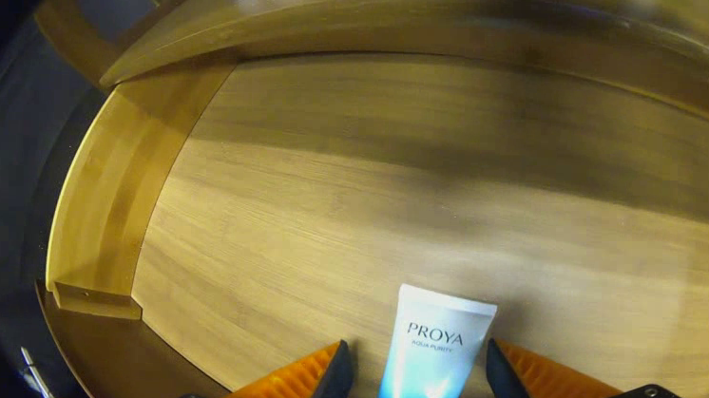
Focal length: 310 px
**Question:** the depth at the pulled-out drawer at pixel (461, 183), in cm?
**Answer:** 16.1 centimeters.

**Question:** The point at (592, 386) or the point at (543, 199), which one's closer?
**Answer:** The point at (592, 386).

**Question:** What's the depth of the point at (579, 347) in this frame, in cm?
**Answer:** 10.6 centimeters.

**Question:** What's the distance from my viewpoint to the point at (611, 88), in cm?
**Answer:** 14.9 centimeters.

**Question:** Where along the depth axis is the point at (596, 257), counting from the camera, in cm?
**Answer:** 12.0 centimeters.

